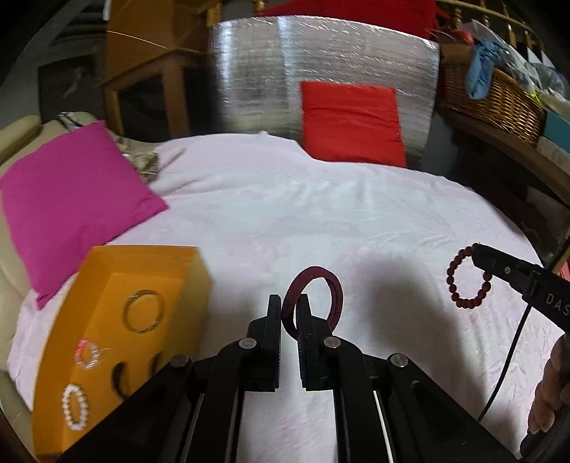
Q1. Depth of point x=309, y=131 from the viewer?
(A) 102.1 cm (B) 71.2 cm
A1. B

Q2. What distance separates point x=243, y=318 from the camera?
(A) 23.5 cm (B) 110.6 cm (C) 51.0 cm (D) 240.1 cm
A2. A

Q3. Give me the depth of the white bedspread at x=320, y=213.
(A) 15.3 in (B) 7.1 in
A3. A

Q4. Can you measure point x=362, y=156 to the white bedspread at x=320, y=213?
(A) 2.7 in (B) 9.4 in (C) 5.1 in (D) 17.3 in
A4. D

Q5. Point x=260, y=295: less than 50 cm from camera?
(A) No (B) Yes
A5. B

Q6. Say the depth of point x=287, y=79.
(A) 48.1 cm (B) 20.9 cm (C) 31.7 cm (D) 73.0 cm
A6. D

